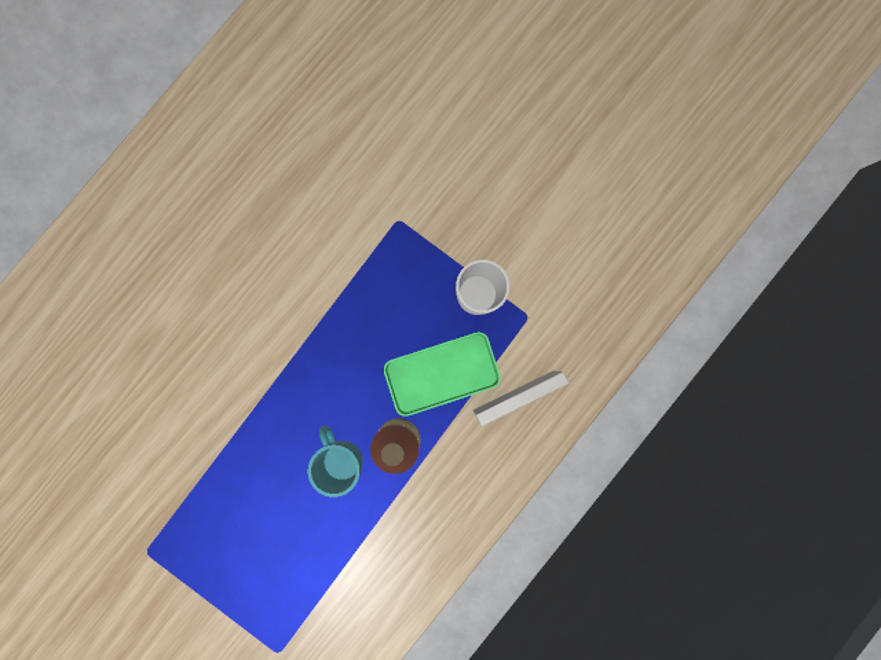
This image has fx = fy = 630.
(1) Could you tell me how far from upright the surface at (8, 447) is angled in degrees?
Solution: 90
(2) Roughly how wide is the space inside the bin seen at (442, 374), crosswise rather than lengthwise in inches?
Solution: 3.2
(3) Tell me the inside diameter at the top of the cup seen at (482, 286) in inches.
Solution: 2.6
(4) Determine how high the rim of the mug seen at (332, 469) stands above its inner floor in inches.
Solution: 3.2
